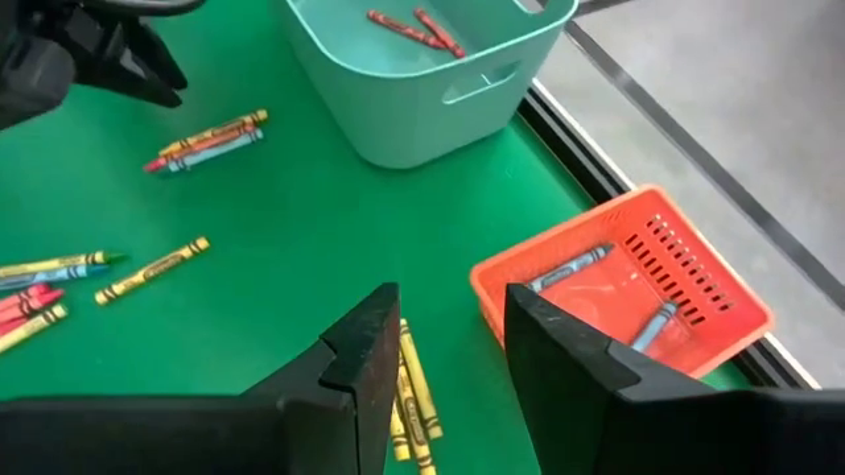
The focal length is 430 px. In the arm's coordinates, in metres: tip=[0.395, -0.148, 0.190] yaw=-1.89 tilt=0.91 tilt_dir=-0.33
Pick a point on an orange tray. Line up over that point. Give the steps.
Orange tray: pixel (662, 265)
Spot straight below the gripper: (432, 415)
Offset right in the image ≈ 0.165 m
Offset up in the image ≈ 0.099 m
Image right, in the arm's axes = (cos(yaw), sin(yaw)) = (cos(-1.89), sin(-1.89)) = (-0.314, -0.949)
Image up, in the arm's axes = (-sin(yaw), cos(yaw)) = (0.949, -0.314)
Move = offset right * image right + offset up * image up = 0.165 * (-0.314, -0.949) + 0.099 * (0.949, -0.314) = (0.042, -0.188) m
New position = tip + move = (0.395, -0.148) + (0.042, -0.188) = (0.437, -0.336) m
Distance to move = sqrt(0.042^2 + (-0.188)^2) = 0.193 m
Lined up before the move (within 0.02 m)? 0.193 >= 0.02, so no
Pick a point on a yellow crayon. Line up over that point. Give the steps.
Yellow crayon: pixel (198, 246)
Spot straight below the gripper: (432, 415)
Offset right in the image ≈ -0.168 m
Offset up in the image ≈ 0.112 m
Image right, in the arm's axes = (cos(yaw), sin(yaw)) = (cos(-1.89), sin(-1.89)) = (-0.314, -0.949)
Image up, in the arm's axes = (-sin(yaw), cos(yaw)) = (0.949, -0.314)
Move = offset right * image right + offset up * image up = -0.168 * (-0.314, -0.949) + 0.112 * (0.949, -0.314) = (0.159, 0.124) m
New position = tip + move = (0.395, -0.148) + (0.159, 0.124) = (0.554, -0.024) m
Distance to move = sqrt(0.159^2 + 0.124^2) = 0.202 m
Lined up before the move (within 0.02 m)? 0.202 >= 0.02, so no
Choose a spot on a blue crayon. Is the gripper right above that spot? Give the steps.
Blue crayon: pixel (594, 256)
Spot straight below the gripper: (432, 415)
Offset right in the image ≈ 0.121 m
Offset up in the image ≈ 0.108 m
Image right, in the arm's axes = (cos(yaw), sin(yaw)) = (cos(-1.89), sin(-1.89)) = (-0.314, -0.949)
Image up, in the arm's axes = (-sin(yaw), cos(yaw)) = (0.949, -0.314)
Move = offset right * image right + offset up * image up = 0.121 * (-0.314, -0.949) + 0.108 * (0.949, -0.314) = (0.064, -0.149) m
New position = tip + move = (0.395, -0.148) + (0.064, -0.149) = (0.459, -0.297) m
Distance to move = sqrt(0.064^2 + (-0.149)^2) = 0.162 m
Lined up (within 0.02 m)? 0.162 >= 0.02, so no
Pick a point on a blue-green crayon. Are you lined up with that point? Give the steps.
Blue-green crayon: pixel (77, 271)
Spot straight below the gripper: (432, 415)
Offset right in the image ≈ -0.247 m
Offset up in the image ≈ 0.090 m
Image right, in the arm's axes = (cos(yaw), sin(yaw)) = (cos(-1.89), sin(-1.89)) = (-0.314, -0.949)
Image up, in the arm's axes = (-sin(yaw), cos(yaw)) = (0.949, -0.314)
Move = offset right * image right + offset up * image up = -0.247 * (-0.314, -0.949) + 0.090 * (0.949, -0.314) = (0.163, 0.206) m
New position = tip + move = (0.395, -0.148) + (0.163, 0.206) = (0.558, 0.058) m
Distance to move = sqrt(0.163^2 + 0.206^2) = 0.263 m
Lined up (within 0.02 m)? 0.263 >= 0.02, so no
